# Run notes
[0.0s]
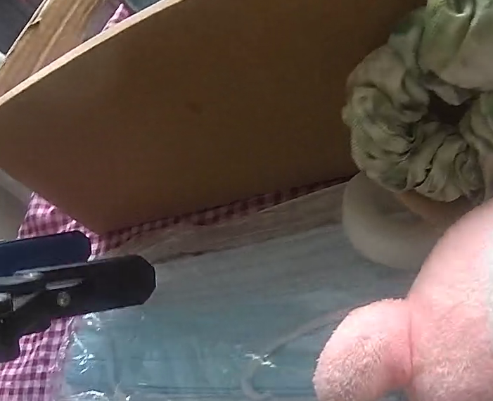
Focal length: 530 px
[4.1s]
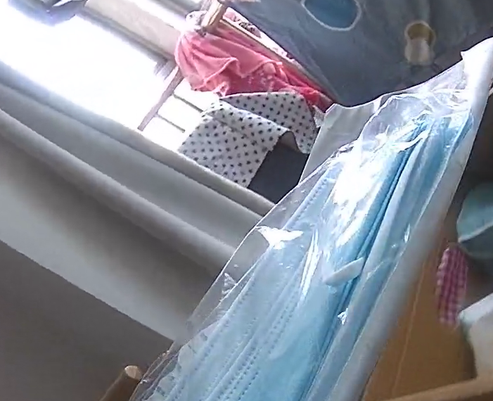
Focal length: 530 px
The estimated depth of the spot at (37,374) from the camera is 1418 millimeters.
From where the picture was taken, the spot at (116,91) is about 2215 millimeters away.
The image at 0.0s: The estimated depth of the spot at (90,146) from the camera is 248 millimeters.
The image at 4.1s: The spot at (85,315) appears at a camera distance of 1286 millimeters.
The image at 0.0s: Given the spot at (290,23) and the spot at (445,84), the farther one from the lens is the spot at (290,23).
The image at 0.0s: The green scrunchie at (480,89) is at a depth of 129 millimeters.
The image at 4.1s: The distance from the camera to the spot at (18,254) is 1176 millimeters.
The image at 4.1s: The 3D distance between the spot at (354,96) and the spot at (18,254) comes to 1411 millimeters.
